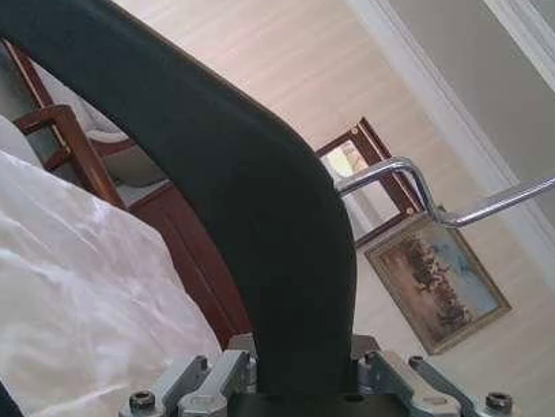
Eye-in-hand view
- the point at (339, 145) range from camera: 3.684 metres.
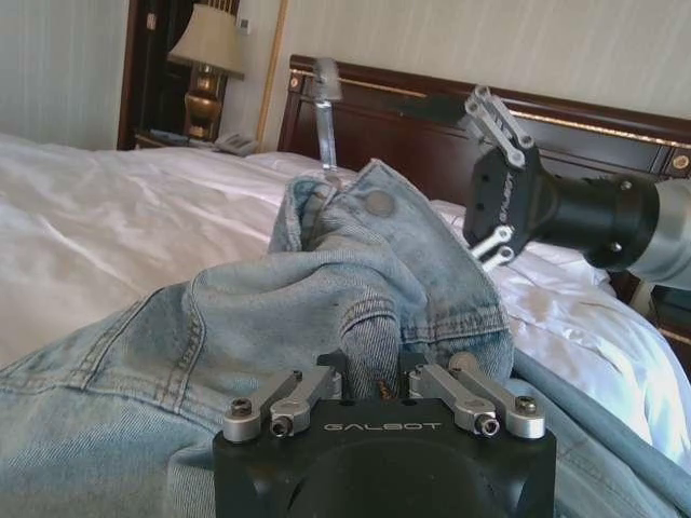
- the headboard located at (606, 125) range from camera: 1.640 metres.
